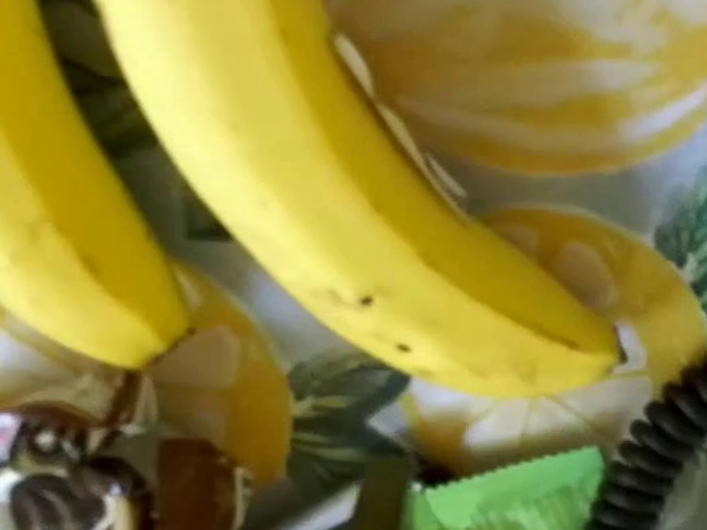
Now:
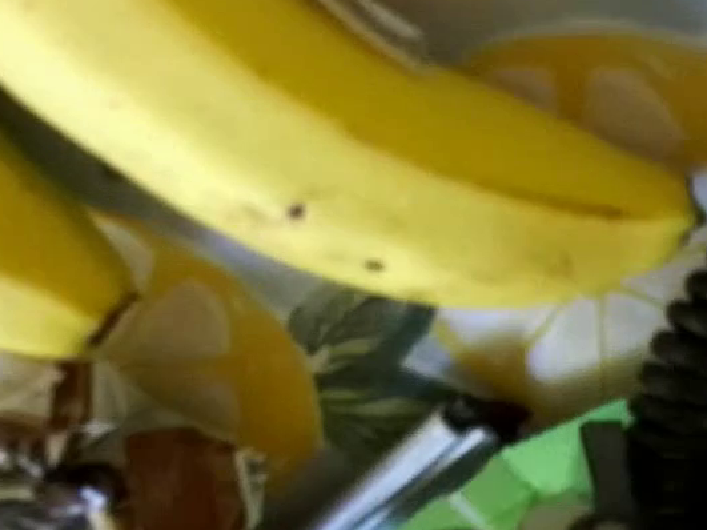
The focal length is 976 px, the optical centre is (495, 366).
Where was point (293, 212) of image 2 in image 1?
[363, 300]
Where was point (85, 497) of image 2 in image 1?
[108, 483]
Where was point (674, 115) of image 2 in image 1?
[614, 283]
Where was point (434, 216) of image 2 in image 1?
[459, 322]
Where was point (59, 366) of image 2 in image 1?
[122, 374]
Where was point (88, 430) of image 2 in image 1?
[124, 430]
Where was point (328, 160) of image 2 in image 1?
[400, 271]
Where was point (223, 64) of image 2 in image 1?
[351, 195]
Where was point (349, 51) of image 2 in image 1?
[428, 201]
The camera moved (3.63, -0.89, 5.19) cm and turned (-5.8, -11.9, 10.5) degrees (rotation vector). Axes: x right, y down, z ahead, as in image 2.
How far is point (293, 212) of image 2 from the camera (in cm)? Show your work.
In image 1: (363, 300)
Lens distortion: small
With the camera's turn undone = (363, 300) rotated by (5.8, 11.9, -10.5) degrees = (546, 208)
Disparity in x = 546 - 293 = 253 px
Pixels from centre = 546 - 495 = 51 px
Depth = (focal length * move right - pixels from centre * move ahead) / disparity = (976 * 3.63 - 51 * 5.19) / 253 = (3542.88 - 264.69) / 253 = 3278.19 / 253 = 13.0 cm
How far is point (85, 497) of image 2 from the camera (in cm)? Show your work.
In image 1: (108, 483)
Lens distortion: small
With the camera's turn undone = (108, 483) rotated by (5.8, 11.9, -10.5) degrees = (346, 426)
Disparity in x = 346 - 85 = 261 px
Pixels from centre = 346 - 495 = -149 px
Depth = (focal length * move right - pixels from centre * move ahead) / disparity = (976 * 3.63 - (-149) * 5.19) / 261 = (3542.88 - (-773.31)) / 261 = 4316.19 / 261 = 16.5 cm
